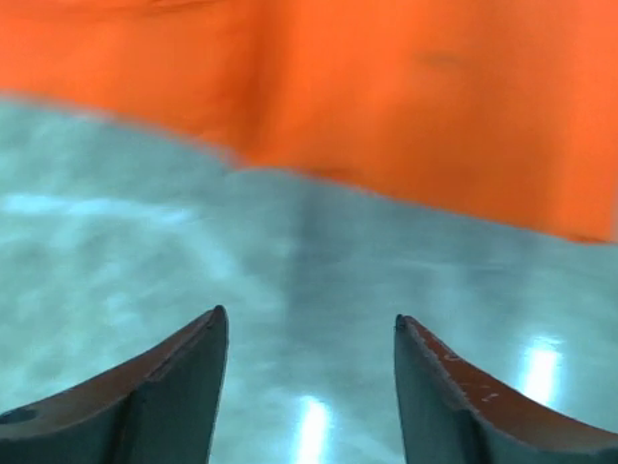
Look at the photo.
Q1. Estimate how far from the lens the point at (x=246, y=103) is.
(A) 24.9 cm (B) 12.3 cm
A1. A

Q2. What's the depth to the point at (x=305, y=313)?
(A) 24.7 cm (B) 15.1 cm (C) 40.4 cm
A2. A

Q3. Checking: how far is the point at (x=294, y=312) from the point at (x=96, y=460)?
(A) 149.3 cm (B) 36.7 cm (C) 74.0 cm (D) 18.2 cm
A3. D

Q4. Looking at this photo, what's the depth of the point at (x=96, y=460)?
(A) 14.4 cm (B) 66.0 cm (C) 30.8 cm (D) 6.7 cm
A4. D

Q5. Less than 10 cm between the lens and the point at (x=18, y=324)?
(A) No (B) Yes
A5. A

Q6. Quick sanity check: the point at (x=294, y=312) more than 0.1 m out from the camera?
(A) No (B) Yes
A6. B

